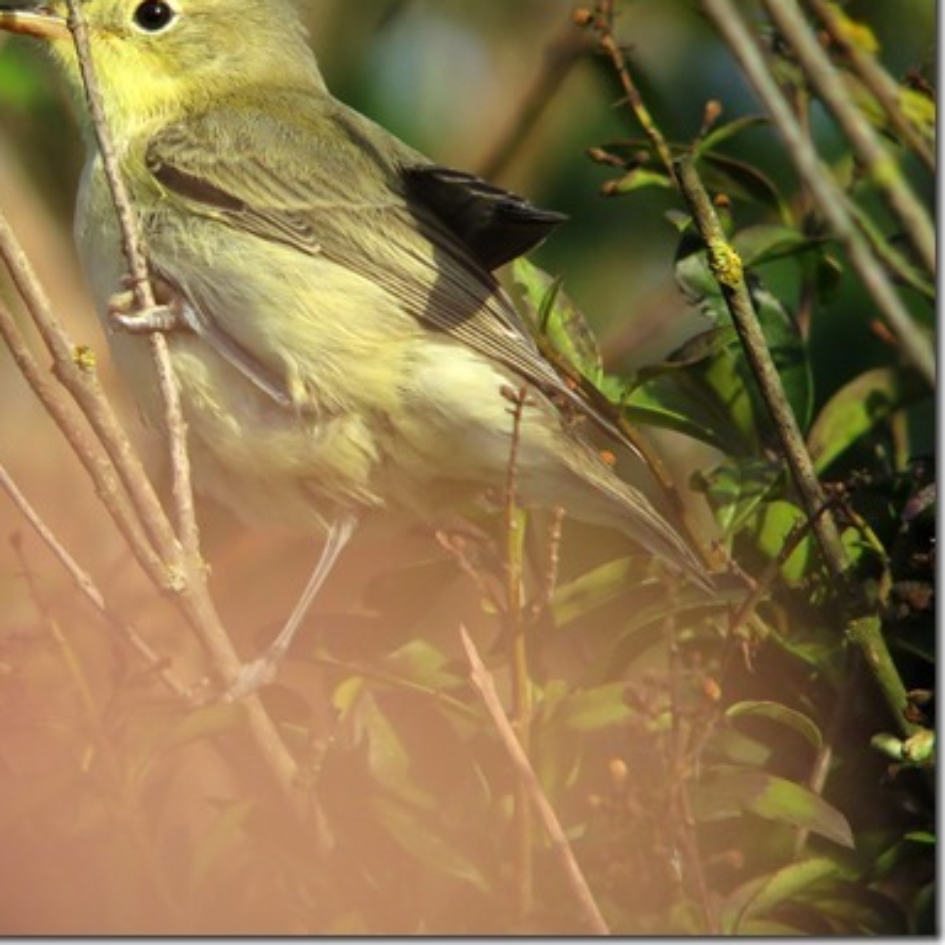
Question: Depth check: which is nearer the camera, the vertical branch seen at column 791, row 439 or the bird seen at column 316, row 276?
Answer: The vertical branch.

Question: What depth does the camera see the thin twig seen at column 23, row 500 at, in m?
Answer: 0.343 meters.

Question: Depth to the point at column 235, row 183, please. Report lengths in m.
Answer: 0.422 meters.

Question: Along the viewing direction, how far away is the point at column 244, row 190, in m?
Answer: 0.422 meters.

